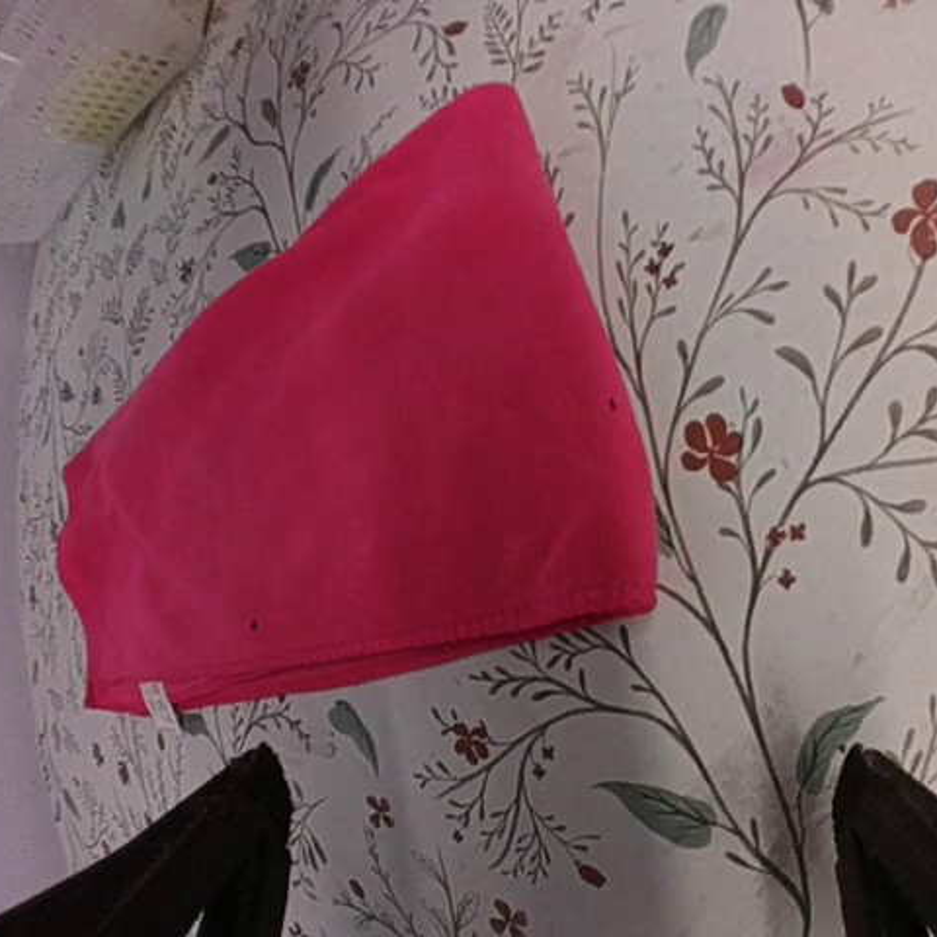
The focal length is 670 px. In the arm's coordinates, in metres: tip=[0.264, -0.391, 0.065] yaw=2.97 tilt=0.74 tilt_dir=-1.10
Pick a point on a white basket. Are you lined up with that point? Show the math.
White basket: at (79, 67)
Where the gripper would land, going straight down: (687, 708)
Offset right in the image ≈ -0.307 m
Offset up in the image ≈ 0.297 m
Image right, in the arm's axes = (cos(yaw), sin(yaw)) = (cos(2.97), sin(2.97)) = (-0.985, 0.171)
Image up, in the arm's axes = (-sin(yaw), cos(yaw)) = (-0.171, -0.985)
Move = offset right × image right + offset up × image up = -0.307 × (-0.985, 0.171) + 0.297 × (-0.171, -0.985) = (0.252, -0.345) m
New position = tip + move = (0.264, -0.391) + (0.252, -0.345) = (0.516, -0.736) m
Distance to move = √(0.252² + (-0.345)²) = 0.427 m
Lined up (within 0.02 m)? 0.427 ≥ 0.02, so no
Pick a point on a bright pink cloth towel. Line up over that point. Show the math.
Bright pink cloth towel: at (377, 473)
Where the gripper would land, going straight down: (687, 708)
Offset right in the image ≈ -0.084 m
Offset up in the image ≈ 0.058 m
Image right, in the arm's axes = (cos(yaw), sin(yaw)) = (cos(2.97), sin(2.97)) = (-0.985, 0.171)
Image up, in the arm's axes = (-sin(yaw), cos(yaw)) = (-0.171, -0.985)
Move = offset right × image right + offset up × image up = -0.084 × (-0.985, 0.171) + 0.058 × (-0.171, -0.985) = (0.073, -0.071) m
New position = tip + move = (0.264, -0.391) + (0.073, -0.071) = (0.337, -0.462) m
Distance to move = √(0.073² + (-0.071)²) = 0.102 m
Lined up before moving (within 0.02 m)? 0.102 ≥ 0.02, so no
